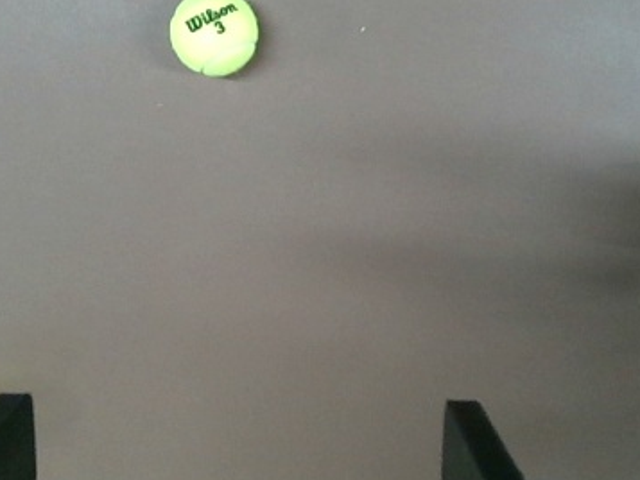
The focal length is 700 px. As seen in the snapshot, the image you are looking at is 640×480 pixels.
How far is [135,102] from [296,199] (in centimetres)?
16.2

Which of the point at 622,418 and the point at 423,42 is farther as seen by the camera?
the point at 622,418

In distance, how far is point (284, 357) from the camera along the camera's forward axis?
25.69 inches

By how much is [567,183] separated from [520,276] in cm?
9.3

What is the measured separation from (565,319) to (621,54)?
0.795ft

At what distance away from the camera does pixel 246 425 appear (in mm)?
669

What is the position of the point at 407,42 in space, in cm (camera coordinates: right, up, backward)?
(7.4, 16.8, -57.9)

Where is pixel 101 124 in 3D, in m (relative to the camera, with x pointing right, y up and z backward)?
(-0.188, 0.099, -0.582)

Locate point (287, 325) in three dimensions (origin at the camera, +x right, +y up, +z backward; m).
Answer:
(-0.030, -0.077, -0.644)

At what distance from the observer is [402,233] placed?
626 millimetres

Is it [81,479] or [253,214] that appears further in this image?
[81,479]

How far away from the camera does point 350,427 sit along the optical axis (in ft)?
2.219

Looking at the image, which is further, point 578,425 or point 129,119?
point 578,425

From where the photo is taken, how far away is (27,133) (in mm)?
580

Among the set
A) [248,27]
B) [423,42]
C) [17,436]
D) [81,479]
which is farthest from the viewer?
[81,479]

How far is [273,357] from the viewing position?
0.652 meters

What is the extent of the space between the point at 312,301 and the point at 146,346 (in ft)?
0.520

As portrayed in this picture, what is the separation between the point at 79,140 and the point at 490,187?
361 millimetres

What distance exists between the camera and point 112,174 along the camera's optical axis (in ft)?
1.952

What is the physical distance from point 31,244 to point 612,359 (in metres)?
0.543

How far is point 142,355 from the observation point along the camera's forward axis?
2.112 ft

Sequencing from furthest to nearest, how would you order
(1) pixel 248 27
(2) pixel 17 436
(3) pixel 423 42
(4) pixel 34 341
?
1. (4) pixel 34 341
2. (3) pixel 423 42
3. (1) pixel 248 27
4. (2) pixel 17 436

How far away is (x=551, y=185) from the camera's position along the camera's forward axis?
0.622 m
